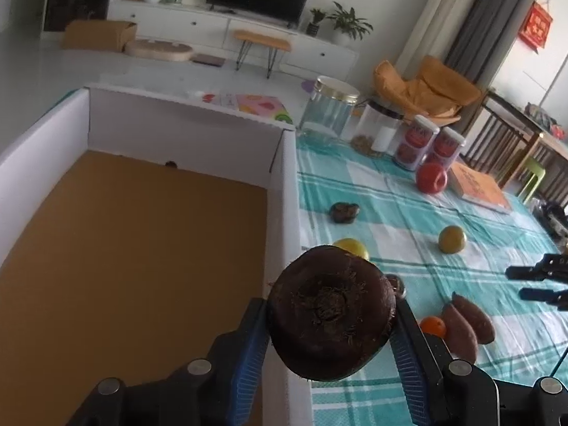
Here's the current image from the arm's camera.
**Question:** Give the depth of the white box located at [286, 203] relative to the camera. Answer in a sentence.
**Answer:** It's about 291 mm away.

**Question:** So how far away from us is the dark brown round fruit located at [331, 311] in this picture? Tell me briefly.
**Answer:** Around 106 mm.

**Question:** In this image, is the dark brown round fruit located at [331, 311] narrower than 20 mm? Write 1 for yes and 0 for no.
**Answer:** 0

